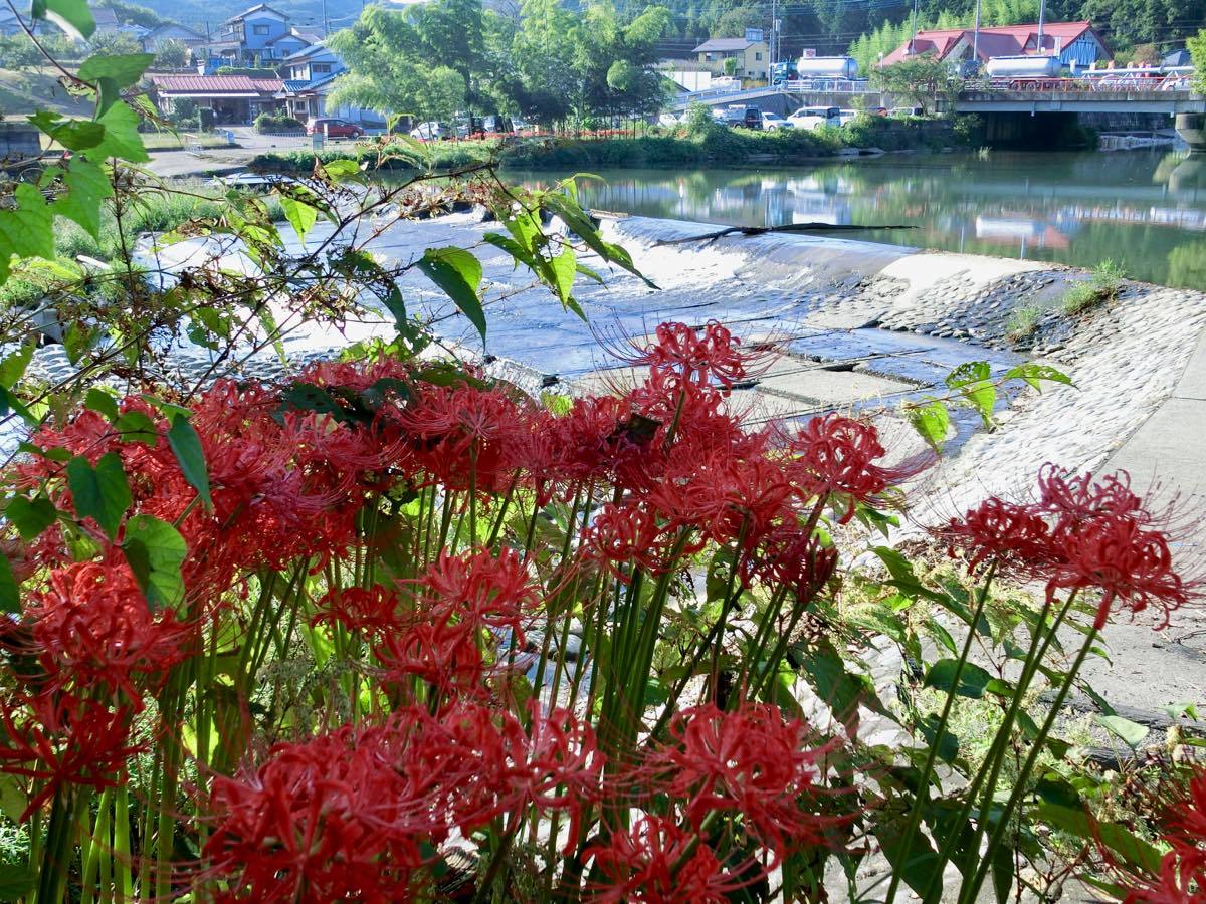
For this image, determine the depth of pixel column 824, row 442. No need to be exact. Spell it out.
one hundred forty-six centimetres

In the actual world, the red spider lily located at column 506, row 764 is how far from pixel column 209, row 572? No need to be exact. Spell it out.
thirty-one centimetres

Please report the distance between the lens and pixel column 209, row 572. No need to be exact. Spell it out.
one hundred forty-six centimetres

What's the distance to the red spider lily located at column 506, row 764 from the camera position? No need to be exact. Spell it out.
one hundred thirty-nine centimetres

Can you tell if the green leaf located at column 156, row 559 is more than 190 centimetres away from the camera?
no

Determine whether pixel column 343, row 299 is located at a distance greater than 200 centimetres from the camera.
no

How far does pixel column 692, row 397 sit from the green leaf located at column 156, row 559? No need to be exact. Spell it out.
forty-eight centimetres

